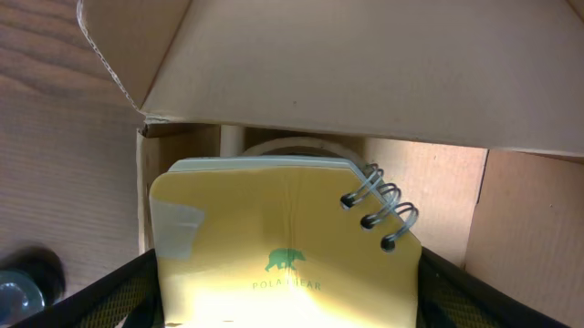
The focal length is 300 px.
Tell me how much farther the gripper must advance to line up with the box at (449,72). In m, please. 0.055 meters
Determine the lateral and vertical displacement of the end effector required to align it with the box in the gripper's own frame. In m, please. 0.066 meters to the right / 0.055 meters up
Before approaching the small yellow spiral notepad, how far must I move horizontally and vertically to be lined up (m)? 0.005 meters to the left / 0.006 meters up
